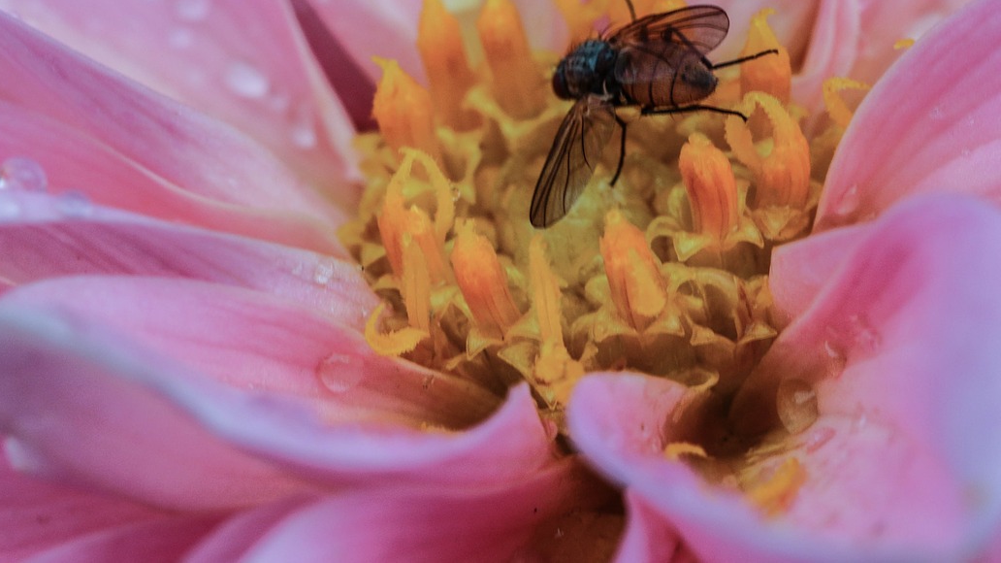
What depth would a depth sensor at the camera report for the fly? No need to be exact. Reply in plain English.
Approximately 3 inches.

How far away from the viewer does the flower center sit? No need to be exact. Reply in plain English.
It's 3 inches away.

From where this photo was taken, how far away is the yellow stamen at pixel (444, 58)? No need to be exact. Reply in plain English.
It's 3 inches away.

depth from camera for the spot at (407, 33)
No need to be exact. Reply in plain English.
Looks like 3 inches.

